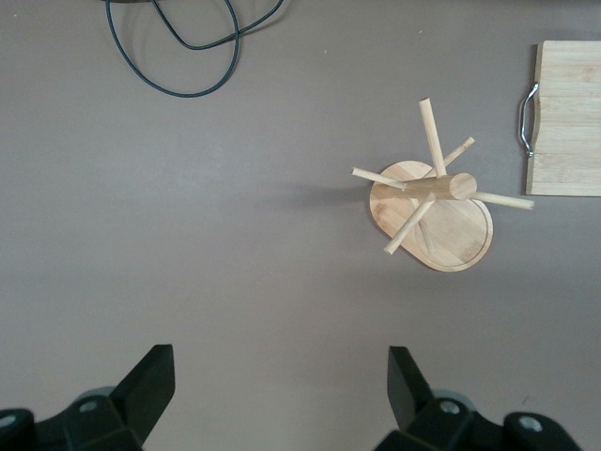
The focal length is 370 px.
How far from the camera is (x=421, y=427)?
9.4 centimetres

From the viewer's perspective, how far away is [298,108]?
1.974 ft

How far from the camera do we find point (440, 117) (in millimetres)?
595

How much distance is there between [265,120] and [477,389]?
593 mm

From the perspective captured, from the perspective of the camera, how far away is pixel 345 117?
600 mm

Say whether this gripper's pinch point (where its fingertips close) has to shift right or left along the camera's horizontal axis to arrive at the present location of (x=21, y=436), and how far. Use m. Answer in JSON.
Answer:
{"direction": "left", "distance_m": 0.063}

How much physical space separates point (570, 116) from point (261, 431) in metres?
0.745

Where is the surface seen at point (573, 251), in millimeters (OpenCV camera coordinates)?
(454, 37, 607)

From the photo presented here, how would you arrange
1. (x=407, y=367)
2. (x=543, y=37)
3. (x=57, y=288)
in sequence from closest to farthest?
1. (x=407, y=367)
2. (x=543, y=37)
3. (x=57, y=288)

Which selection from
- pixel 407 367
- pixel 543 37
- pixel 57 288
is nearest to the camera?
pixel 407 367

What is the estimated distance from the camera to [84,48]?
23.79 inches

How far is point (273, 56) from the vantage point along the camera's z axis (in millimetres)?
595

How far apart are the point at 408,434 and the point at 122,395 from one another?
0.287 feet

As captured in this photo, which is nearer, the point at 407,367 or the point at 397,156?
the point at 407,367

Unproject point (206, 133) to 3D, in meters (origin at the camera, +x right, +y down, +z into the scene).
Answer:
(-0.164, -0.161, 0.611)

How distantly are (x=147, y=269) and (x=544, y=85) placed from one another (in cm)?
72.0

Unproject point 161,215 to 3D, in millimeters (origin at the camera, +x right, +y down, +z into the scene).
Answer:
(-244, -24, 626)

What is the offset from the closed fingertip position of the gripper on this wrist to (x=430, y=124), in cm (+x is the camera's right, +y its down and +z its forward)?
(12.7, -15.9, 16.9)

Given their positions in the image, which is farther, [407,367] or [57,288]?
[57,288]

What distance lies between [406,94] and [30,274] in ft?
2.372

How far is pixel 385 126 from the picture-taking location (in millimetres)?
599

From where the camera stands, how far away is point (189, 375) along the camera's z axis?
651mm

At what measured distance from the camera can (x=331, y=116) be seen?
1.971 ft

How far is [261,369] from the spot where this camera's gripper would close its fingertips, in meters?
0.520

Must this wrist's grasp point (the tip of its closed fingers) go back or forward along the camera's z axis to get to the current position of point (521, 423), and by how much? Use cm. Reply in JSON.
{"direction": "back", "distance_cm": 6.9}

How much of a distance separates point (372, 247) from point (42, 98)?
0.616 m

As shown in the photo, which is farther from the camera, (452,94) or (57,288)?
(57,288)
